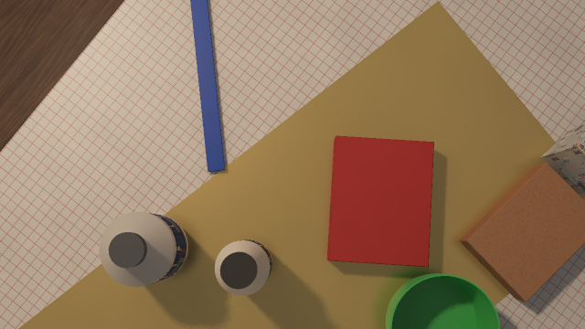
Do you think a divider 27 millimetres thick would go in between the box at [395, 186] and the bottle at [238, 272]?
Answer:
yes
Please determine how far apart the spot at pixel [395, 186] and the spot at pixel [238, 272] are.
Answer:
204 millimetres
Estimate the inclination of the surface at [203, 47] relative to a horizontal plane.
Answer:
0°
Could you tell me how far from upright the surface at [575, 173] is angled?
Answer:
0°
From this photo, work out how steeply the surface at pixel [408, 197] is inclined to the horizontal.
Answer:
0°
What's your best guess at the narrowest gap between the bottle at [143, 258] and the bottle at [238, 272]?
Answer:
39 millimetres
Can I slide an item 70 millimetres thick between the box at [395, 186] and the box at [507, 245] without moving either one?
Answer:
no
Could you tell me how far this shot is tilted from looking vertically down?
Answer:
5°
